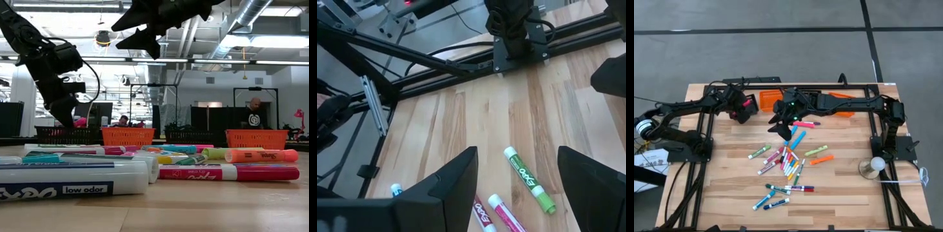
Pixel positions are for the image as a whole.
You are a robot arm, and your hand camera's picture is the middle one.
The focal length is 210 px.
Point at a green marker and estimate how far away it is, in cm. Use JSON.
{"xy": [529, 181], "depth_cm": 31.0}
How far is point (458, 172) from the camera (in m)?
0.076
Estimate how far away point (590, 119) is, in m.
0.347
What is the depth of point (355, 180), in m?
0.469
